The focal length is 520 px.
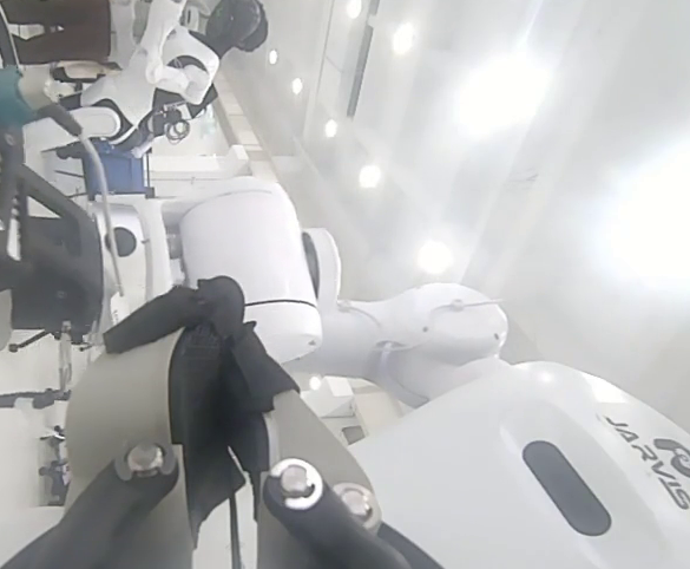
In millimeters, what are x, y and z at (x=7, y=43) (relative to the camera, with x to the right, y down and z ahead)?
(-1382, -976, 2027)

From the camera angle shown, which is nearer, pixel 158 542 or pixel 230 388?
pixel 158 542

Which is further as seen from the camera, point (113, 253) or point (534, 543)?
point (534, 543)

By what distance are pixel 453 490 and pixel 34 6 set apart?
2.723 meters

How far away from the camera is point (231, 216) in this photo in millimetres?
290

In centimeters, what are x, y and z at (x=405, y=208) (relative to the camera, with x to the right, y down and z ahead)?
(51.3, -71.0, 567.4)

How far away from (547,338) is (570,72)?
2018 mm

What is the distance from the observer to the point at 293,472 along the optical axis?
0.286 feet

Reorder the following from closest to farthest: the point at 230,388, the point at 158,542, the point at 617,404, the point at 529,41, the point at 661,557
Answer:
the point at 158,542
the point at 230,388
the point at 661,557
the point at 617,404
the point at 529,41

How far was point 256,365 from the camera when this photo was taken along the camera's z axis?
11.7 cm

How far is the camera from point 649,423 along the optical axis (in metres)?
0.416

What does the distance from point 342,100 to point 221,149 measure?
4.667 ft

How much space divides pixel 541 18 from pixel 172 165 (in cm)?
344.4

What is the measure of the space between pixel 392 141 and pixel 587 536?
564.6cm

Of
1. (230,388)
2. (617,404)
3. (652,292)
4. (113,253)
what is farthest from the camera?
(652,292)

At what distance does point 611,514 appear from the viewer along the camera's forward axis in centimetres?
35.7

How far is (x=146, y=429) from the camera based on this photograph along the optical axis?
0.322 feet

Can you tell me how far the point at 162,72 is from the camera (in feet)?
7.098

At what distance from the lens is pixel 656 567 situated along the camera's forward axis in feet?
1.099

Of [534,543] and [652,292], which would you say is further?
[652,292]

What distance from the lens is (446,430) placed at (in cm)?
42.8

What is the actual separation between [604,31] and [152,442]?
16.577 feet

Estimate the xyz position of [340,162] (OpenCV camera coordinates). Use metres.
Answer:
(-0.145, -1.313, 6.223)
